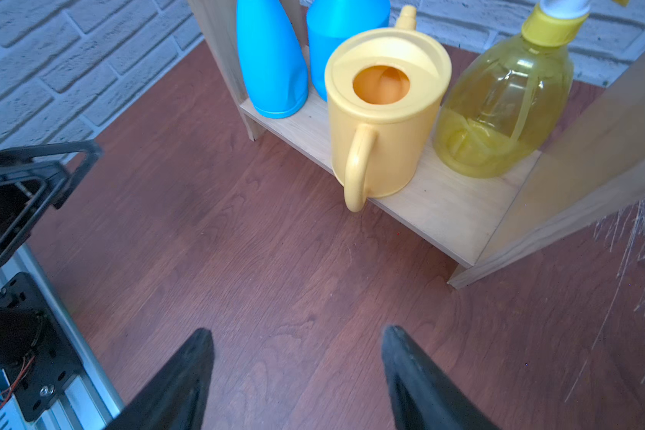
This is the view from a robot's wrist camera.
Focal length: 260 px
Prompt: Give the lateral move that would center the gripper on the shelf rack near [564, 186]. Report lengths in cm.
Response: Right by 16.2 centimeters.

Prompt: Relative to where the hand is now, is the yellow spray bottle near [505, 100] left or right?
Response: Right.

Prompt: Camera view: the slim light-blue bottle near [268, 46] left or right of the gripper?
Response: Left.

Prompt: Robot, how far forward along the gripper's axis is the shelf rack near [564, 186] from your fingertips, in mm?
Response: ~83 millimeters.

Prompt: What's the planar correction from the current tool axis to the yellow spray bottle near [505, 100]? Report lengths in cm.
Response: Right by 16.0 centimeters, up by 6.0 centimeters.

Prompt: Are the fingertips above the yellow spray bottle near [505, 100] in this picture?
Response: No.

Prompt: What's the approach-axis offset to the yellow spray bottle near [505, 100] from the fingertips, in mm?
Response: ~151 millimeters.

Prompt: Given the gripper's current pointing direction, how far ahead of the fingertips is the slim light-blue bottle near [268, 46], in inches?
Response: ~10.2 inches.

